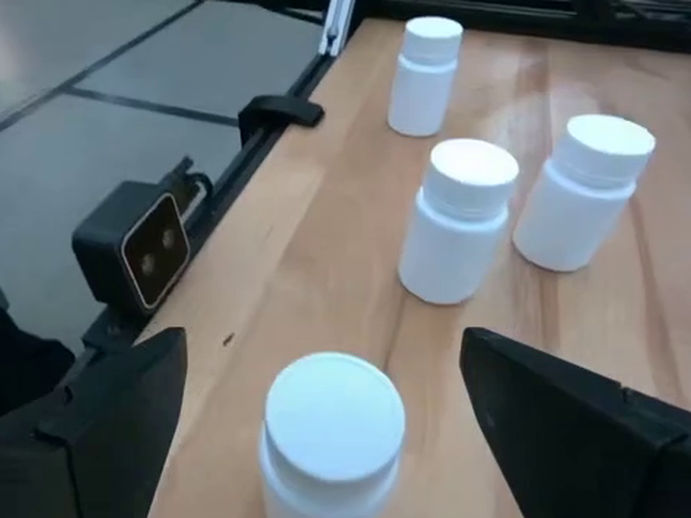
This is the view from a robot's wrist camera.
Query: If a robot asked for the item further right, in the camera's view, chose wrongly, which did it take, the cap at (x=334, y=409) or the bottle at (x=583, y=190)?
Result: the cap
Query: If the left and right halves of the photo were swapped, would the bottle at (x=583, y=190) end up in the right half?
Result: no
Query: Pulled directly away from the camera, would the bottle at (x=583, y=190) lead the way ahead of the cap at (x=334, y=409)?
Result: yes
